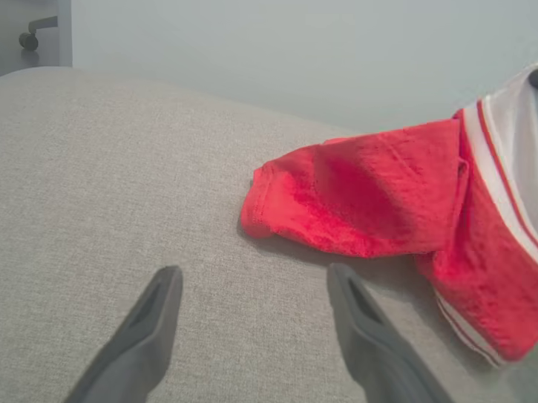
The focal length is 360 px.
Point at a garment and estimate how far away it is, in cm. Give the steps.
Location: (456, 191)
Edge pixels: (408, 127), (499, 363)
Size in the image = √((499 − 408)² + (363 − 127)²) = 253 px
Actual size ≈ 16.5 cm
Distance from the camera = focal length × actual size ÷ size in the image = 360 × 16.5 ÷ 253 = 23.5 cm
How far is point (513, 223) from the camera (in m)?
0.23
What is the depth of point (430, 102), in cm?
79.8
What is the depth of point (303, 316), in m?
0.23
